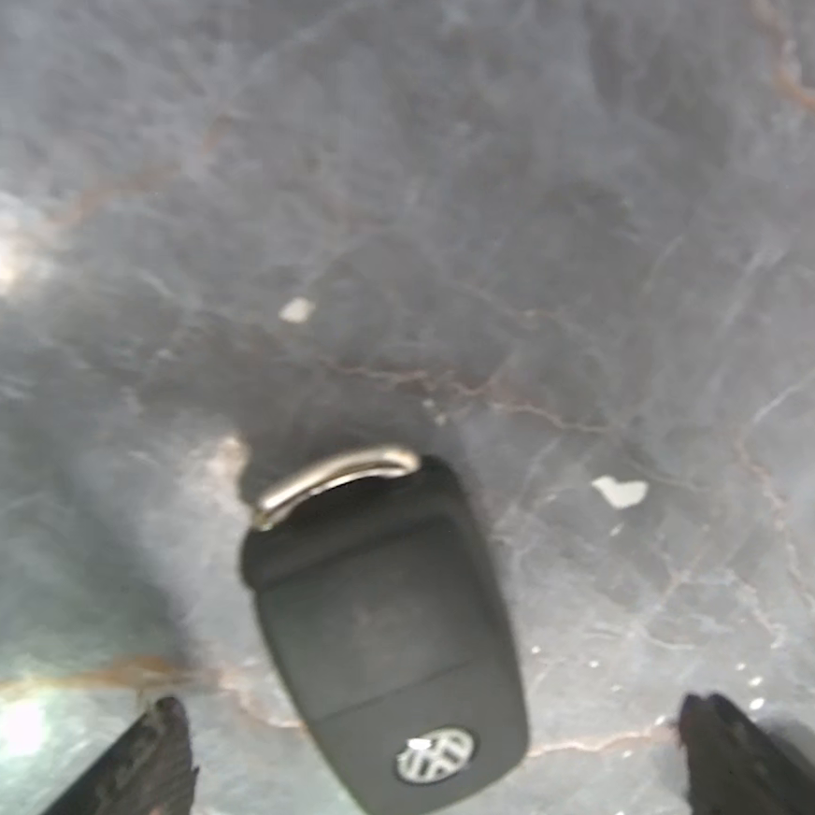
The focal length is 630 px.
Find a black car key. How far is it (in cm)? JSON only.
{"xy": [382, 620], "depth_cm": 8.4}
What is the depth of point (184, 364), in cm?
7.8
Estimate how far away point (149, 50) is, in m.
0.06
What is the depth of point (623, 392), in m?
0.10
